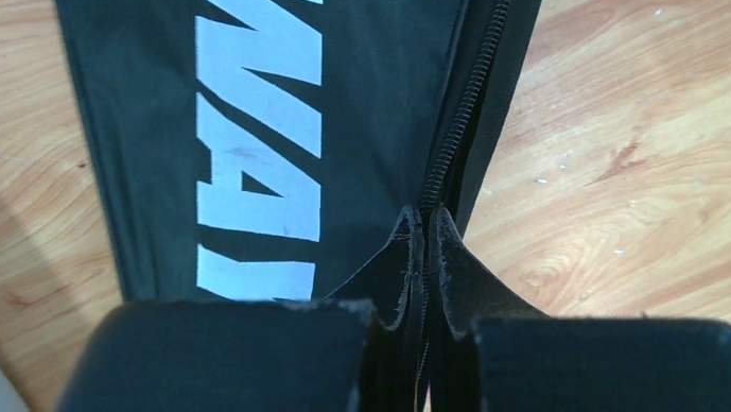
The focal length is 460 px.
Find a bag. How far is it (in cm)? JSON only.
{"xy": [295, 35], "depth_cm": 16.4}
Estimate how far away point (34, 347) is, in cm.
19.3
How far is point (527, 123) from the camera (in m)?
0.19
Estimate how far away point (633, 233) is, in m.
0.21
